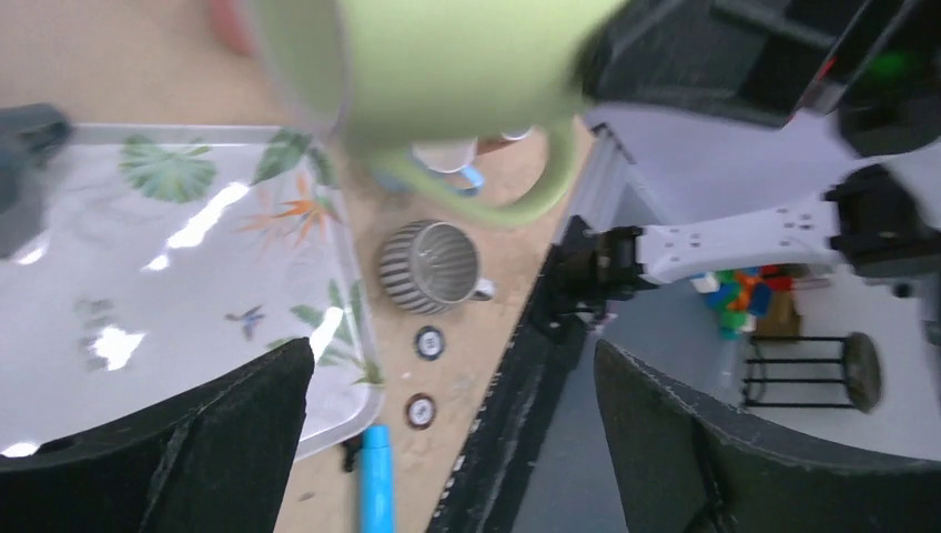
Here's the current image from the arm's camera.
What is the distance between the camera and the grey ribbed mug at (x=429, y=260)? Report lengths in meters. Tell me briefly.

The range from the camera to the grey ribbed mug at (x=429, y=260) is 0.52 m.

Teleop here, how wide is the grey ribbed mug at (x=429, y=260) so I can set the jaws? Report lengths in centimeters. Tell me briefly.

The grey ribbed mug at (x=429, y=260) is approximately 11 cm in width.

